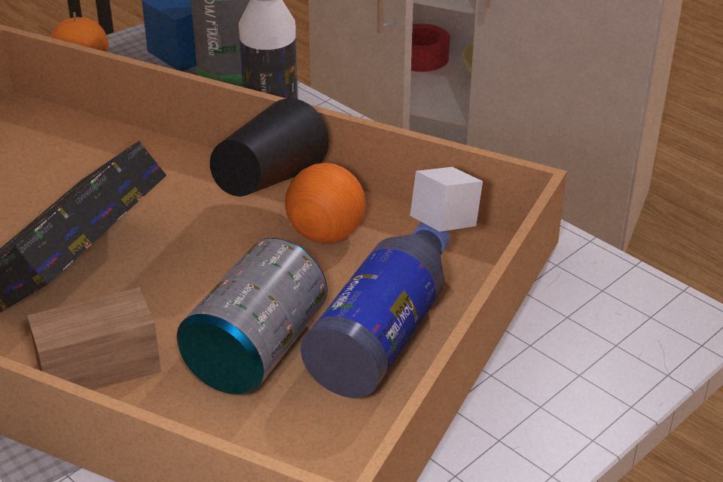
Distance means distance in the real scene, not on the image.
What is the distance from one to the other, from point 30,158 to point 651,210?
159.6cm

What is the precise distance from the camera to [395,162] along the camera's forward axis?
1.095 m

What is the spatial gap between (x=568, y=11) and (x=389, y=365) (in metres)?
1.302

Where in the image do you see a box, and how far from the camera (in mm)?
(74, 223), 960 mm

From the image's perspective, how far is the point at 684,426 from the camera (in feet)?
6.576

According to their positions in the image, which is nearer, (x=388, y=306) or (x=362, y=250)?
(x=388, y=306)

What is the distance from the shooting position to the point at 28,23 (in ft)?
10.252

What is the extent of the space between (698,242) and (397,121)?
69.2 cm

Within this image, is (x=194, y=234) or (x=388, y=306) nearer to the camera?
(x=388, y=306)

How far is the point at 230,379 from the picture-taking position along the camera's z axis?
0.902 metres

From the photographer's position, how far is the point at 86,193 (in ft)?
3.207

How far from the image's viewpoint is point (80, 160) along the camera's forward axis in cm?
116.9

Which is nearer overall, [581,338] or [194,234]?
[581,338]

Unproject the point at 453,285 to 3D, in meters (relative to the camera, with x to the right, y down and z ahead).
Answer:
(0.077, 0.037, 1.022)

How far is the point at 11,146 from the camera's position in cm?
118.9

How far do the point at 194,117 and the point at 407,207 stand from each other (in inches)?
9.08

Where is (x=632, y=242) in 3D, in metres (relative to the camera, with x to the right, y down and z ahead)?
(0.532, 0.002, 2.400)

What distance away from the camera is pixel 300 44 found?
3.039m

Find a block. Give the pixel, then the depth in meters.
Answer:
(97, 340), 0.896 meters
